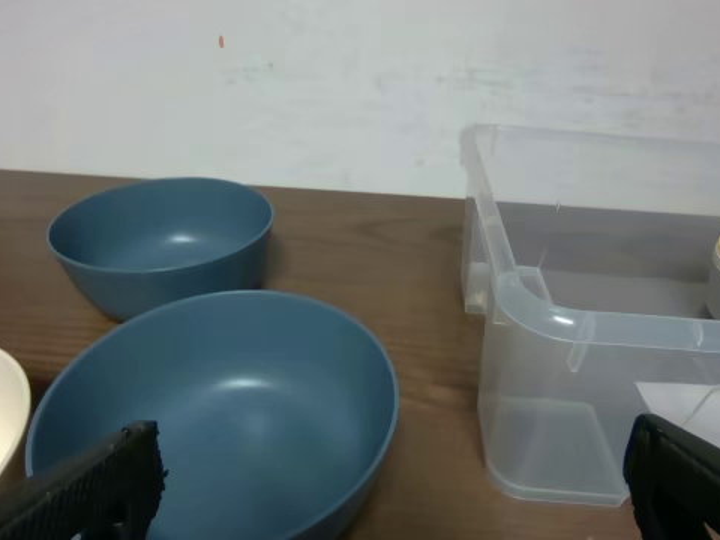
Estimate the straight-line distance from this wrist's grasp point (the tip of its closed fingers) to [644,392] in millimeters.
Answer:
160

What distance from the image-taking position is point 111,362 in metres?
0.27

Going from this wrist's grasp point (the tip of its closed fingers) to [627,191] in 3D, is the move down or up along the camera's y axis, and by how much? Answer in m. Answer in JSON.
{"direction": "up", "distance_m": 0.102}

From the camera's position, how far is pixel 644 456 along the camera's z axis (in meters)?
0.09

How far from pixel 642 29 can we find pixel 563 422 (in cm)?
46.3

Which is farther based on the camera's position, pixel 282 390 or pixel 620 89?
pixel 620 89

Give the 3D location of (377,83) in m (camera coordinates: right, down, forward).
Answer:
(0.020, -0.208, 0.542)

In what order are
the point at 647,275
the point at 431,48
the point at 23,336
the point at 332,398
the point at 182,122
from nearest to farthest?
the point at 332,398, the point at 23,336, the point at 647,275, the point at 431,48, the point at 182,122

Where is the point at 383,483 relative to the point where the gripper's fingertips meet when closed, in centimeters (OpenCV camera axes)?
(0.9, 8.6, 17.7)

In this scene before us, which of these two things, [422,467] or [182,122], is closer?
[422,467]

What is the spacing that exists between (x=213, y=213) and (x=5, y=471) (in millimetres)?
300

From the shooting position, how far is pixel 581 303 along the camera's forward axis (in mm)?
416

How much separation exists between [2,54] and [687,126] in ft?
2.56

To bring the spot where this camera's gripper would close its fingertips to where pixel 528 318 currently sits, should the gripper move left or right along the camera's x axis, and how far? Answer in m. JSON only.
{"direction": "right", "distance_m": 0.062}

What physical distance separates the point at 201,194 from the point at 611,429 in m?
0.39

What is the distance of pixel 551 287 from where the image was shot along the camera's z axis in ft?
1.43

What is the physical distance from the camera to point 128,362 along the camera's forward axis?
0.28 metres

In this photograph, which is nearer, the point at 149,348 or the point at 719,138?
the point at 149,348

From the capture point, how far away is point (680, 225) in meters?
0.42

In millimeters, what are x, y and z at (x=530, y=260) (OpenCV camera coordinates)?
(161, -9, 451)

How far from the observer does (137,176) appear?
631 mm

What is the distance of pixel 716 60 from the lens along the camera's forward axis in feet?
1.63

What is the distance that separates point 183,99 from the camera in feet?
1.87

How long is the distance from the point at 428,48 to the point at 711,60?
0.997 ft

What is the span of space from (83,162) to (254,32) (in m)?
0.28

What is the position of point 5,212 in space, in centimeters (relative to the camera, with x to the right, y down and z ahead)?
(-38.2, -6.2, 54.0)

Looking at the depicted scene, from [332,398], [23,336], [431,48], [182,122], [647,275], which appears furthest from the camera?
[182,122]
